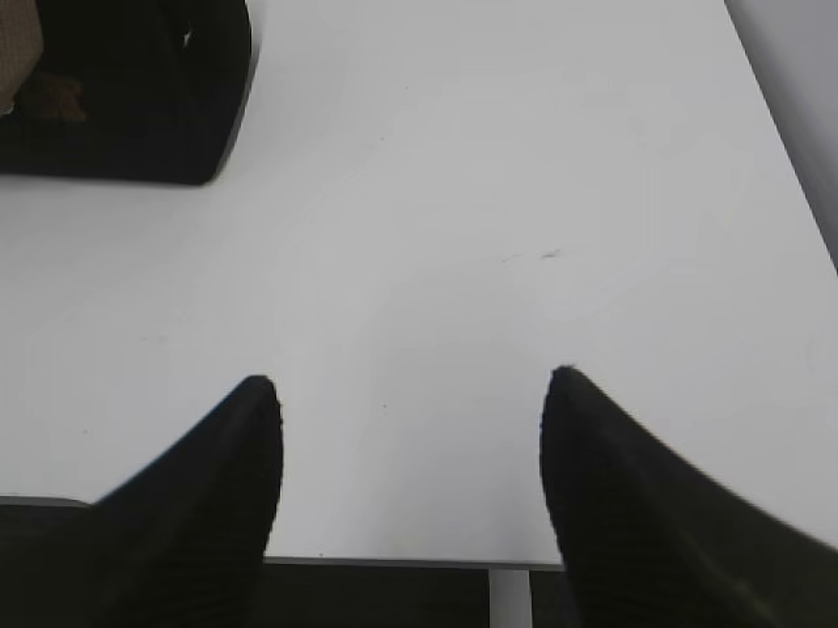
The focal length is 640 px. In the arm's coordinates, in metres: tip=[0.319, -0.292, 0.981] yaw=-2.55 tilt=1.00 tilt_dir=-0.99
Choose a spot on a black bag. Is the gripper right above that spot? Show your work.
Black bag: pixel (132, 92)
Going straight down, the gripper lands at: (403, 594)
Offset right in the image: about -0.159 m
Offset up in the image: about 0.267 m
Image right, in the arm's axes = (cos(yaw), sin(yaw)) = (cos(-2.55), sin(-2.55)) = (-0.830, -0.558)
Image up, in the arm's axes = (-sin(yaw), cos(yaw)) = (0.558, -0.830)
Move = offset right * image right + offset up * image up = -0.159 * (-0.830, -0.558) + 0.267 * (0.558, -0.830) = (0.281, -0.133) m
New position = tip + move = (0.319, -0.292) + (0.281, -0.133) = (0.600, -0.425) m
Length of the move = sqrt(0.281^2 + (-0.133)^2) = 0.311 m
Lined up (within 0.02 m)? 0.311 >= 0.02, so no
